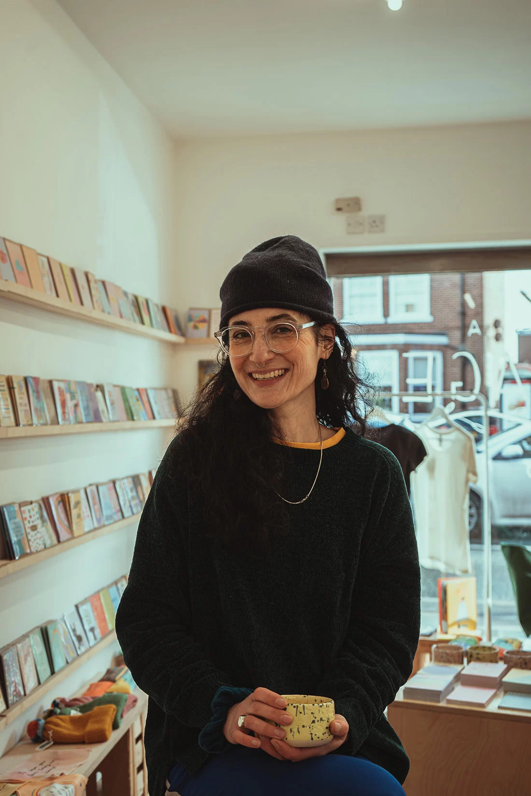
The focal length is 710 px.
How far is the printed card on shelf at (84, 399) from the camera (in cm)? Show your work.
Edges: (81, 381), (87, 422)
True span ≈ 16.5 cm
Apparent span = √((87 − 81)² + (422 − 381)²) = 41 px
Distance from the camera = focal length × true span ÷ apparent span = 710 × 16.5 ÷ 41 = 285.7 cm
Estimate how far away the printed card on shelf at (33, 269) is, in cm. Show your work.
Edges: (28, 247), (39, 291)
True span ≈ 16.0 cm
Apparent span = √((39 − 28)² + (291 − 247)²) = 45 px
Distance from the camera = focal length × true span ÷ apparent span = 710 × 16.0 ÷ 45 = 252.4 cm
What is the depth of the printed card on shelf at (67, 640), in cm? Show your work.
Edges: (60, 618), (72, 660)
True span ≈ 16.6 cm
Apparent span = √((72 − 60)² + (660 − 618)²) = 44 px
Distance from the camera = focal length × true span ÷ apparent span = 710 × 16.6 ÷ 44 = 267.9 cm
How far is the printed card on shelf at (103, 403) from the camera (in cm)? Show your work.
Edges: (96, 384), (107, 421)
True span ≈ 16.3 cm
Apparent span = √((107 − 96)² + (421 − 384)²) = 39 px
Distance from the camera = focal length × true span ÷ apparent span = 710 × 16.3 ÷ 39 = 296.7 cm
